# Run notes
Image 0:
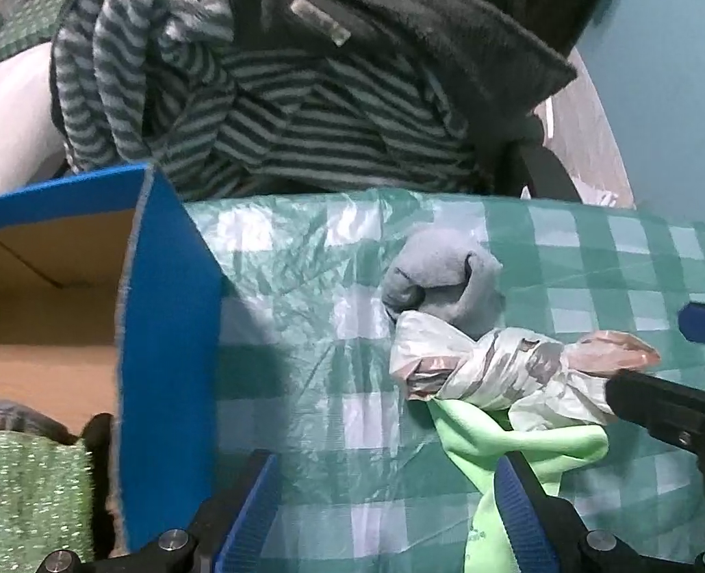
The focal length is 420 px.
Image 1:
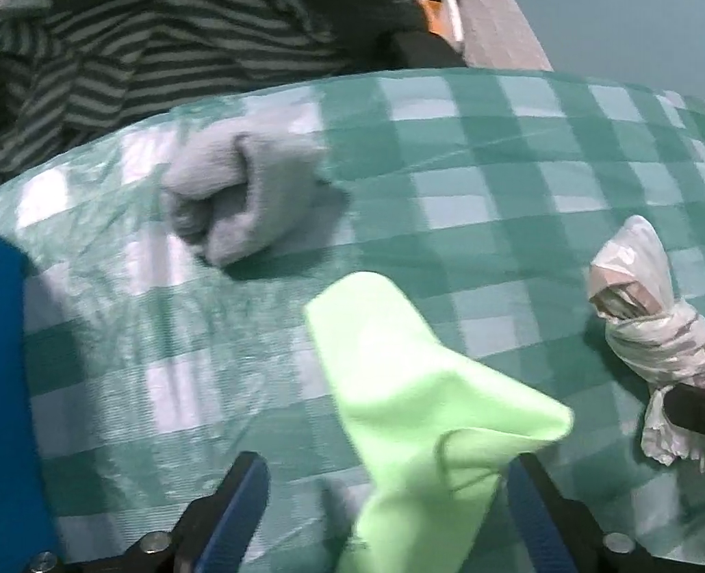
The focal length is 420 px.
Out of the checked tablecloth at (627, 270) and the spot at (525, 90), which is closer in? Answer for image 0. Looks like the checked tablecloth at (627, 270).
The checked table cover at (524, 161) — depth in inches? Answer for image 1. Approximately 7.8 in.
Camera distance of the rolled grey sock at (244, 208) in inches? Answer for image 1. I'd say 5.8 in.
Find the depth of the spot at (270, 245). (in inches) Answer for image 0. The depth is 10.0 in.
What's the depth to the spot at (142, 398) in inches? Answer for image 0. I'd estimate 4.9 in.
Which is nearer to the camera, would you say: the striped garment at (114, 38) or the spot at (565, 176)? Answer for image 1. Looks like the spot at (565, 176).
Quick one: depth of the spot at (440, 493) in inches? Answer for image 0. Its depth is about 8.0 in.
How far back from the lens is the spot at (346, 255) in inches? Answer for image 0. The camera is 10.0 in from the spot at (346, 255).
